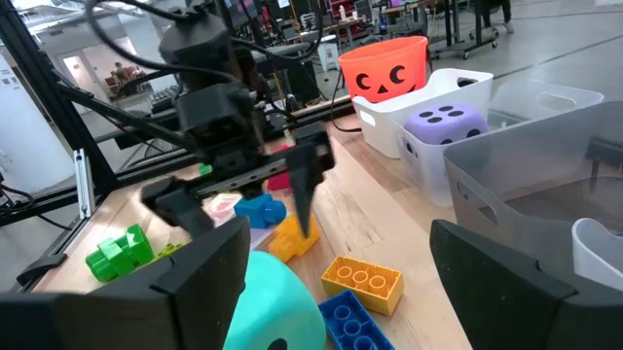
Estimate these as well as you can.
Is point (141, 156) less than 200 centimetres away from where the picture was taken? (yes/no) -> Yes
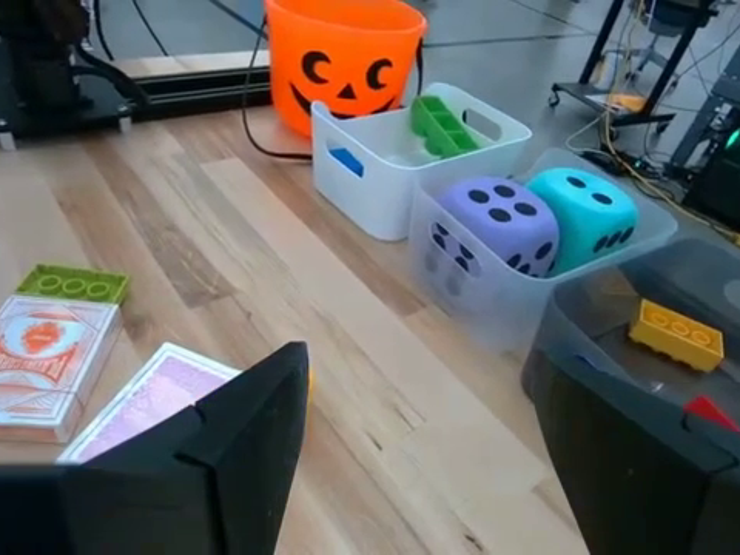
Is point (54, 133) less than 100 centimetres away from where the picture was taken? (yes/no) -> Yes
